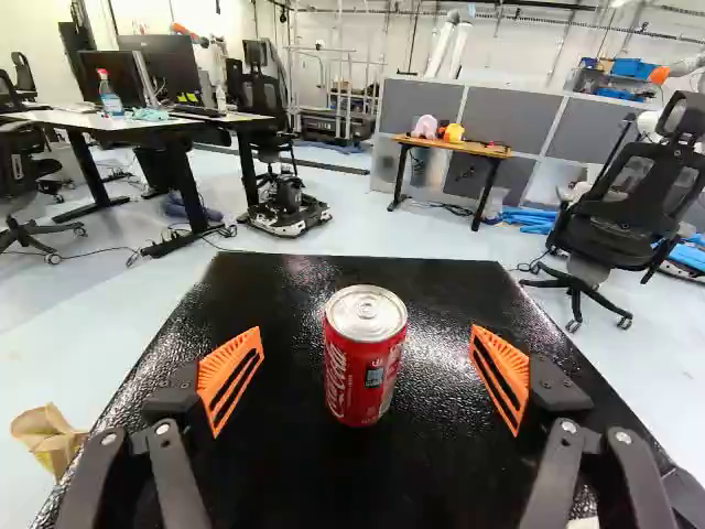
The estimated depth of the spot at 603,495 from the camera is 0.098 m.
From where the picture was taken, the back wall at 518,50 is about 5.669 m away.
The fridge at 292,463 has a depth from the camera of 0.190 m.
